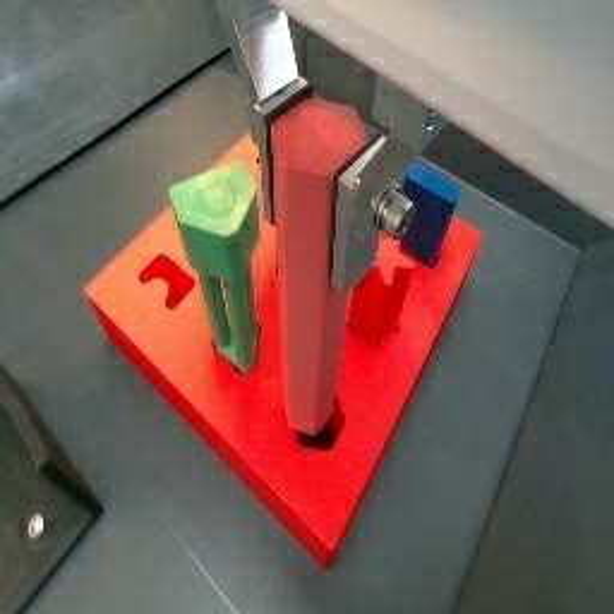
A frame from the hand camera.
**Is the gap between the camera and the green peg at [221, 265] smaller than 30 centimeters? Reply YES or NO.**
YES.

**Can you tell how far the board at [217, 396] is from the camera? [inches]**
Roughly 9.6 inches from the viewpoint.

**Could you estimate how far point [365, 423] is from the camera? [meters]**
Point [365, 423] sits about 0.236 meters away.

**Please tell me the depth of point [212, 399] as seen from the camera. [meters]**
Close to 0.243 meters.

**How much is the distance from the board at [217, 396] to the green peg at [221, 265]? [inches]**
It comes to 3.4 inches.

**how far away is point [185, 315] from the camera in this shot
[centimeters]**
Somewhere near 27.2 centimeters.

